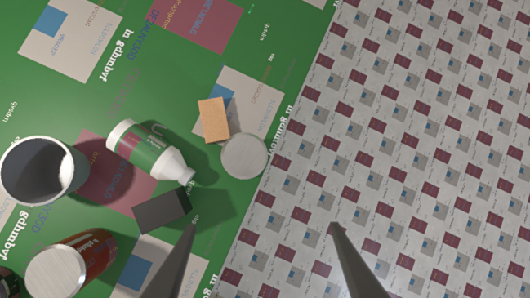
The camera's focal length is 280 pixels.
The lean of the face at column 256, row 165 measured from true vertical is 89°.
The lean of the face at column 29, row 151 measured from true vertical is 10°.
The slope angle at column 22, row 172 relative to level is 79°.
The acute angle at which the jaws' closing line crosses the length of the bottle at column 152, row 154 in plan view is 33°.
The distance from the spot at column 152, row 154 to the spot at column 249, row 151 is 16.1 cm.
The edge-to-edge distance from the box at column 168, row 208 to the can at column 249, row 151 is 8.0 cm.
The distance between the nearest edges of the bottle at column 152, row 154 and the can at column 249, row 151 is 4.9 cm.
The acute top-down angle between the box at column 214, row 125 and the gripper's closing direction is 79°.
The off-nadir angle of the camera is 7°.
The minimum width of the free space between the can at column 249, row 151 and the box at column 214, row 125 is 0.6 cm.
